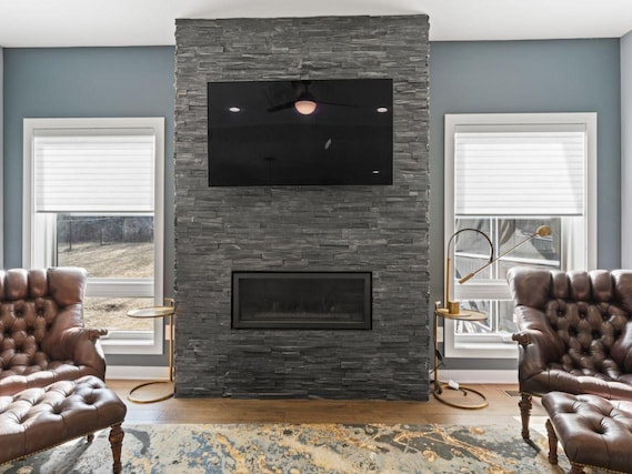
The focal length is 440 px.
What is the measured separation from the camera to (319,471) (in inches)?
86.0

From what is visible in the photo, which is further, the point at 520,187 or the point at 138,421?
the point at 520,187

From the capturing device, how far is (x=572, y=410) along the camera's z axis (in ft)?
6.60

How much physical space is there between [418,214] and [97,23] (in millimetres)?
2729

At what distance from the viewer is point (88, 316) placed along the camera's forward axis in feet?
11.9

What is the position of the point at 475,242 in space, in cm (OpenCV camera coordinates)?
(130, 5, 360)

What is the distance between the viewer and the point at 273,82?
10.0ft

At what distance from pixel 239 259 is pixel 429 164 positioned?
5.31 ft

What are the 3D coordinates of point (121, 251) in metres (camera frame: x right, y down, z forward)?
(-1.63, 0.12, 3.59)

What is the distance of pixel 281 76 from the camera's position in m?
3.11

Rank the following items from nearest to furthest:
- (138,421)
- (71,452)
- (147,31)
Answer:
(71,452), (138,421), (147,31)

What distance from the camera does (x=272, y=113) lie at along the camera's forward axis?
305 cm

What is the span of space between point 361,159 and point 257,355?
1.59 metres

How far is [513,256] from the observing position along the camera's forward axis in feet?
11.9

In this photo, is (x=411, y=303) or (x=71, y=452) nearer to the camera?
(x=71, y=452)

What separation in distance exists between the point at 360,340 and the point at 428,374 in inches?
21.3

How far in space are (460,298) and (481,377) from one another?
2.13 ft

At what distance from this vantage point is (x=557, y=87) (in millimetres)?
3508

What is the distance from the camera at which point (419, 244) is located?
10.3 feet

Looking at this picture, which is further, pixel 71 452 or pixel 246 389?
pixel 246 389

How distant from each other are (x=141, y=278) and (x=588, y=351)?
10.6ft

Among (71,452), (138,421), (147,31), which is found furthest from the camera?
(147,31)

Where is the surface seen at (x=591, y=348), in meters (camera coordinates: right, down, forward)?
(1.67, 0.67, 2.69)
